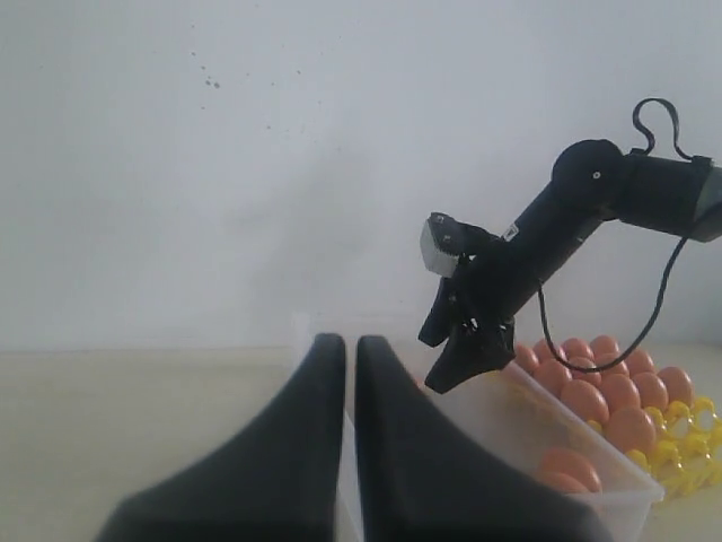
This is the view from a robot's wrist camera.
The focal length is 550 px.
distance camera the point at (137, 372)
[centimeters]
Roughly 61.1cm from the viewpoint.
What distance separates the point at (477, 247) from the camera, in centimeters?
Approximately 47.8cm.
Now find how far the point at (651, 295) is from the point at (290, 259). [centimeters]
roughly 55.1cm
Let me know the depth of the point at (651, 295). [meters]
Approximately 0.839m.
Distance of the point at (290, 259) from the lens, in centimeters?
66.5cm.
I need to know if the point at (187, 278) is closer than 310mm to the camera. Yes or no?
No
